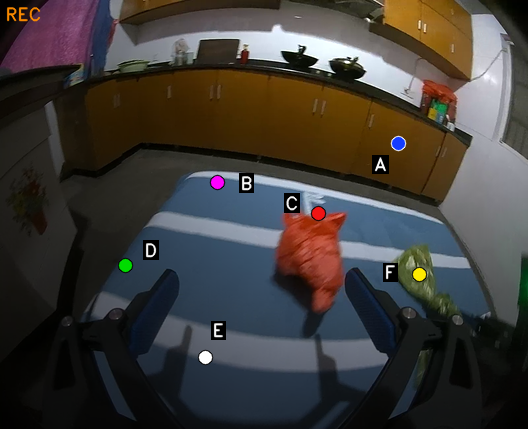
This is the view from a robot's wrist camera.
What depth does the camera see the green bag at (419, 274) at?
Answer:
7.1 in.
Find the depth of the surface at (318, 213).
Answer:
11.3 in.
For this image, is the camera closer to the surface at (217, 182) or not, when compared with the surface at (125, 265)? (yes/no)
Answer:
No.
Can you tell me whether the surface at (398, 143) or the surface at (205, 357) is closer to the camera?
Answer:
The surface at (205, 357).
